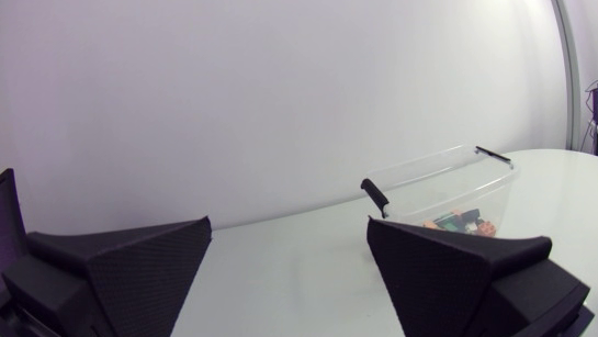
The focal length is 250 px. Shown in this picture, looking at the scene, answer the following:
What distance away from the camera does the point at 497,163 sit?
375 mm

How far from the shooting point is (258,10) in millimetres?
574

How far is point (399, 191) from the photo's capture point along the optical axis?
1.603 feet

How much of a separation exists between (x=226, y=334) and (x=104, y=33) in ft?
2.984

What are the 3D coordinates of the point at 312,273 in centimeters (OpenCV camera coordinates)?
(2.9, 22.4, 49.7)

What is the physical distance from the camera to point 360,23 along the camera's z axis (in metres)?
0.604

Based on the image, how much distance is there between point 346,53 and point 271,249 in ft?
1.857

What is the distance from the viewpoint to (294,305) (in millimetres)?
420

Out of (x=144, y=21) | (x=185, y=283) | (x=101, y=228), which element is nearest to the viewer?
(x=185, y=283)

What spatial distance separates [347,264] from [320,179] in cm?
30.4

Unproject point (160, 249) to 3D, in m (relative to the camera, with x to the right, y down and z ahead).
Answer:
(-0.042, 0.025, 0.064)

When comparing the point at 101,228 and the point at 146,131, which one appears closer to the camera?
the point at 146,131

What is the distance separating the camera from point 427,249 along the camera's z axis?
6.3 centimetres

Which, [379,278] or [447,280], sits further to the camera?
[379,278]

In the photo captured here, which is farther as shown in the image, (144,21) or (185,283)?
(144,21)

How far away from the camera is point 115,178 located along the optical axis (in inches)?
27.46

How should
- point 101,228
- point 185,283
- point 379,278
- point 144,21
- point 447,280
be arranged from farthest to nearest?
point 101,228 > point 144,21 > point 379,278 > point 185,283 > point 447,280

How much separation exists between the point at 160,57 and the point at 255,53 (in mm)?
284

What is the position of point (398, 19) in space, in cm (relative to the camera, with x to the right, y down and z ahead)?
(30.3, -44.0, 60.2)

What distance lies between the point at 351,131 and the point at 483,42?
624 mm

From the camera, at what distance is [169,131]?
26.15 inches

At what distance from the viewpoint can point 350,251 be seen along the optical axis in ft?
1.755

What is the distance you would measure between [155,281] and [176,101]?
2.280 ft
